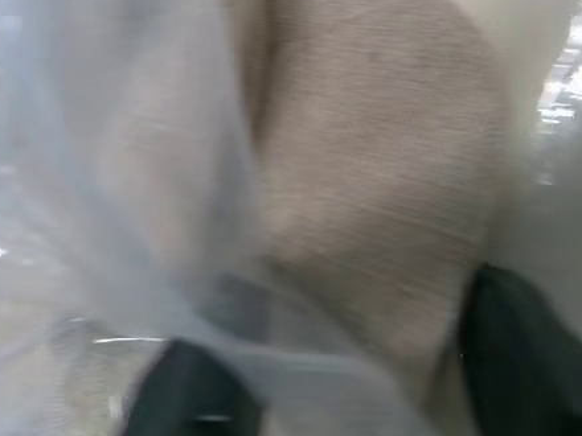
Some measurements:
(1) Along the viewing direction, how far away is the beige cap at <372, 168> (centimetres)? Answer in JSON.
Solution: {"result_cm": 8.3}
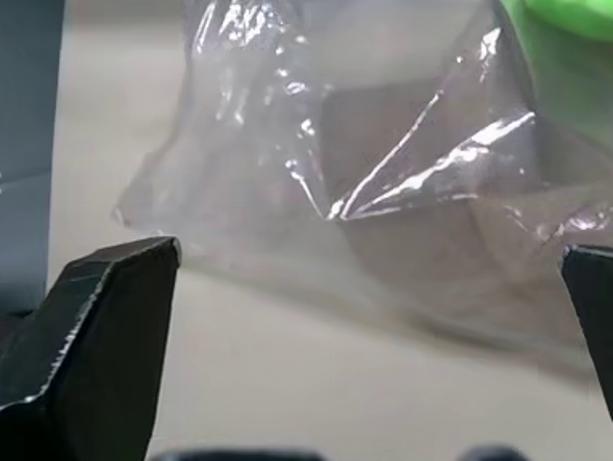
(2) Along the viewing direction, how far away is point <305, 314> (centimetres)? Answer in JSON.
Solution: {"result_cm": 25.0}
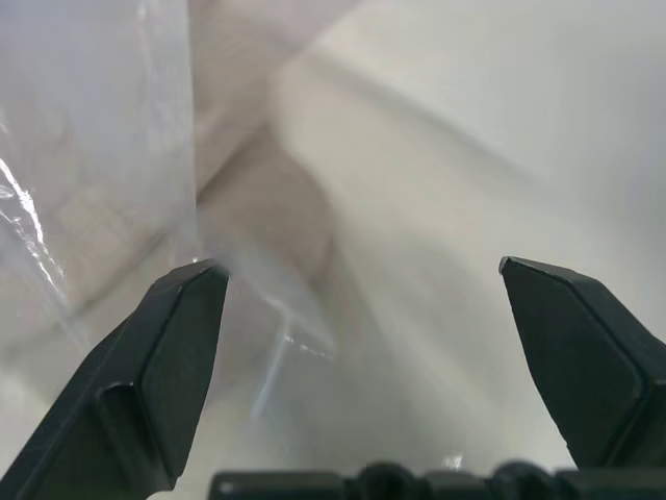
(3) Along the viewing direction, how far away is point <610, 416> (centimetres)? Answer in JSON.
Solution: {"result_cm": 6.4}
